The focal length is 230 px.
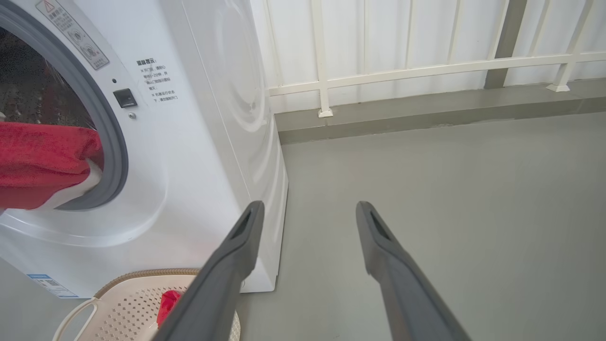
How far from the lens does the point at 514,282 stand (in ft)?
1.646

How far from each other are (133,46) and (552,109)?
1606 millimetres

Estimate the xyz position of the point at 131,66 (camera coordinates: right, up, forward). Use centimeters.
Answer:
(-19.1, 13.9, 25.8)

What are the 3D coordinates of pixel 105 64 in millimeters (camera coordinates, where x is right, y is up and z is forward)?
(-237, 151, 274)

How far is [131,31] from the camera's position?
23.8 centimetres

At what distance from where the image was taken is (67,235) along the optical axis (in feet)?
1.508

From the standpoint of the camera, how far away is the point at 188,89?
0.273 meters

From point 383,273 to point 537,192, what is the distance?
0.936 metres

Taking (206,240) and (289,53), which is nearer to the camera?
(206,240)

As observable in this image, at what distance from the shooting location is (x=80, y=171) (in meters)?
0.338

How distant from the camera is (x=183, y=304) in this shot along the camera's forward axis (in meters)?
0.062

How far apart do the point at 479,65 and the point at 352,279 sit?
1.222 metres

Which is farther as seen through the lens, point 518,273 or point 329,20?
point 329,20

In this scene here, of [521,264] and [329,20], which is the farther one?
[329,20]

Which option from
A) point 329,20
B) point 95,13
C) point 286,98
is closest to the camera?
point 95,13

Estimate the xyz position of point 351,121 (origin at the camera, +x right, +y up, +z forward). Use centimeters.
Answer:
(24.2, 32.9, 113.8)

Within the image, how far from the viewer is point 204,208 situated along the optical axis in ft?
1.258

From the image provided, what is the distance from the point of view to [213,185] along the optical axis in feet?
1.165

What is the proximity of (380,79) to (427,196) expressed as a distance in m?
0.706

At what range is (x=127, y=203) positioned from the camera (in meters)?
0.410

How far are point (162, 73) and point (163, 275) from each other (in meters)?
0.411

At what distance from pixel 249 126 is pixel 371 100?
107.2cm

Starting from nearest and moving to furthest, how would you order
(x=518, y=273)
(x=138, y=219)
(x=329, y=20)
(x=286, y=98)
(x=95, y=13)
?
(x=95, y=13)
(x=138, y=219)
(x=518, y=273)
(x=329, y=20)
(x=286, y=98)
